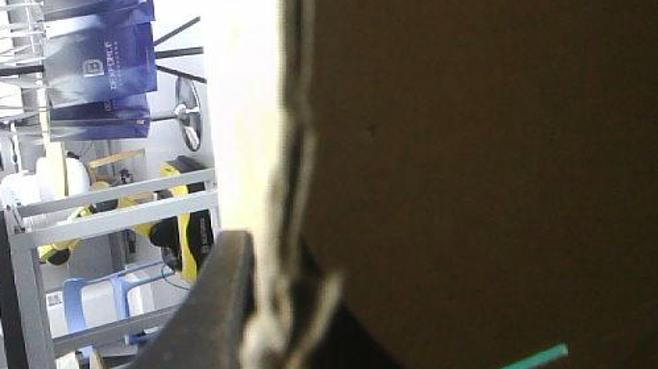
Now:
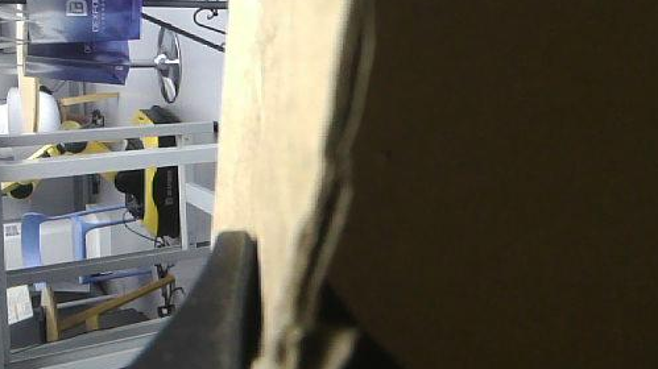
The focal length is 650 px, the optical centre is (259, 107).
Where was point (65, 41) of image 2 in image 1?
[85, 102]
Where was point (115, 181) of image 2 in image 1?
[150, 235]
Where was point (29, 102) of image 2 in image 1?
[58, 167]
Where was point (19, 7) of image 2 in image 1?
[38, 75]
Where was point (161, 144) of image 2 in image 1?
[190, 191]
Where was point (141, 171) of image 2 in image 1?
[174, 220]
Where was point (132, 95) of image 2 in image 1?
[157, 149]
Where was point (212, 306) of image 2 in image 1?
on the gripper
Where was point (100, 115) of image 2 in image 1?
[128, 173]
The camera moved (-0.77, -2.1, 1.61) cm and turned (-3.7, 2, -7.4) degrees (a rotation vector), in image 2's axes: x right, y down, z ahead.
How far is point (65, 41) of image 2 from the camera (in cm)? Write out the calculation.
Match in image 1: (85, 102)
Lens distortion: small
With the camera's turn undone = (85, 102) rotated by (3.7, -2, 7.4) degrees = (65, 36)
Parallax in y = 36 - 41 = -5 px, too small to triangulate
Depth by eye: about 223.9 cm
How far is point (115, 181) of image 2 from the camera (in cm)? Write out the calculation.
Match in image 1: (150, 235)
Lens distortion: small
With the camera's turn undone = (150, 235) rotated by (3.7, -2, 7.4) degrees = (115, 176)
Parallax in y = 176 - 181 = -5 px, too small to triangulate
Depth by eye: about 353.3 cm
